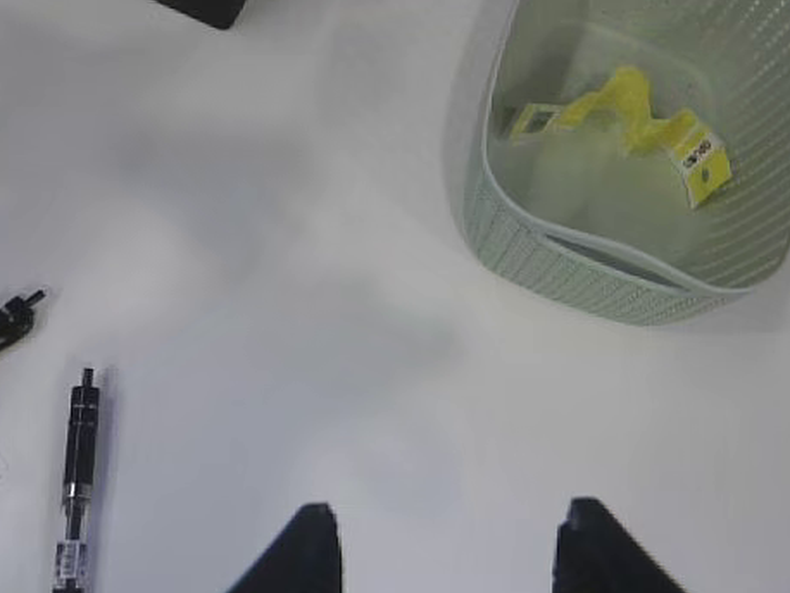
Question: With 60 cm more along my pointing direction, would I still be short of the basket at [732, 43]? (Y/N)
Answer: N

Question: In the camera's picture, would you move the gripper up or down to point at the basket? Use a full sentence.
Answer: For the jaws to point directly at the basket, the camera frame direction is up.

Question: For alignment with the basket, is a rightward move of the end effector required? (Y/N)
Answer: Y

